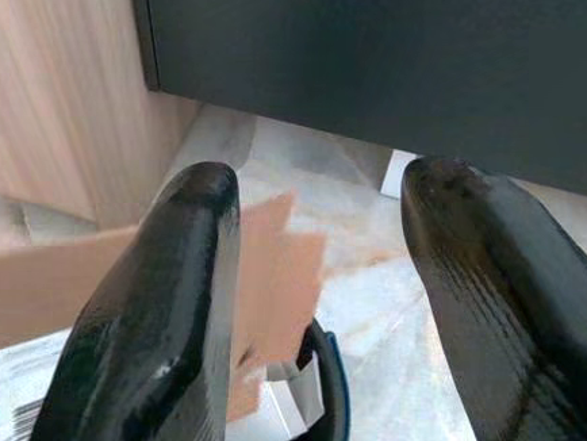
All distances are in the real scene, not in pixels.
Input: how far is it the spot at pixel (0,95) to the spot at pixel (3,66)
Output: 0.053 m.
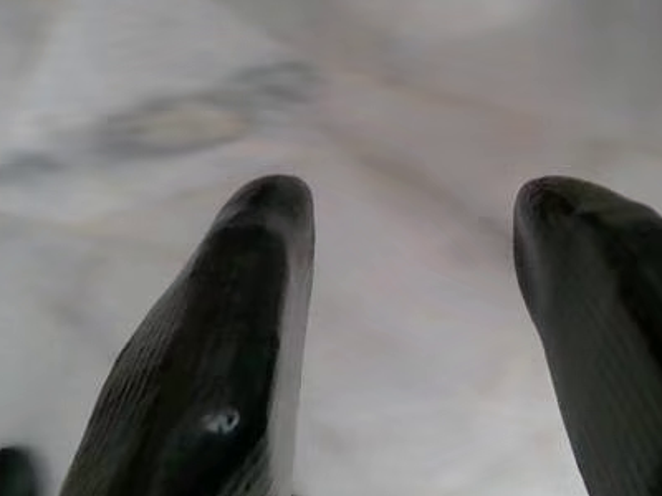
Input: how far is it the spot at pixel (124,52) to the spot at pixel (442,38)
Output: 0.390 m.
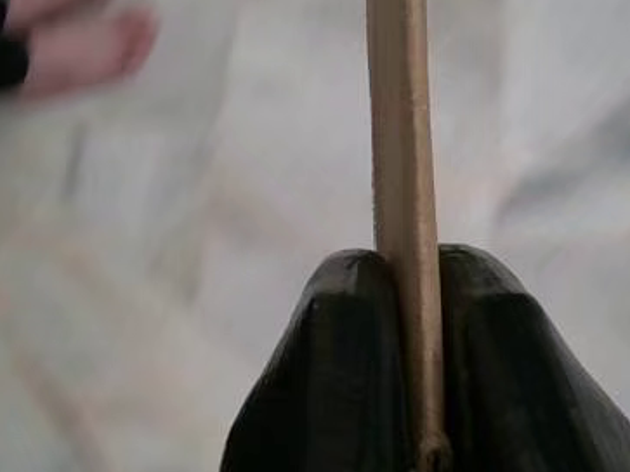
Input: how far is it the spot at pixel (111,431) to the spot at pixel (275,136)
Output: 0.388 m.
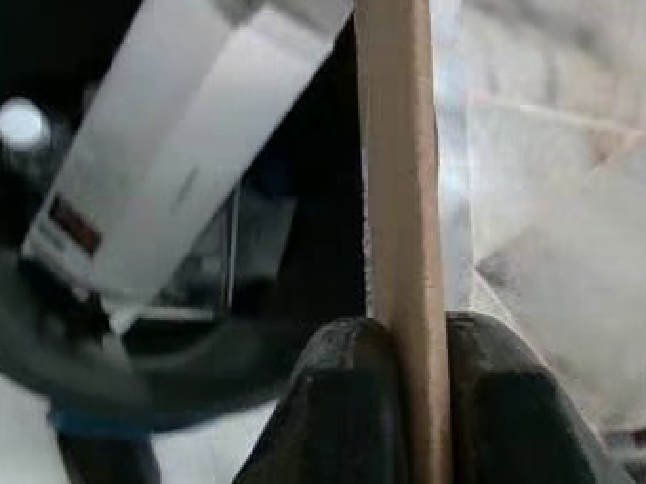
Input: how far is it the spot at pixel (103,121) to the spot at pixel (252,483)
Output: 0.475 m.
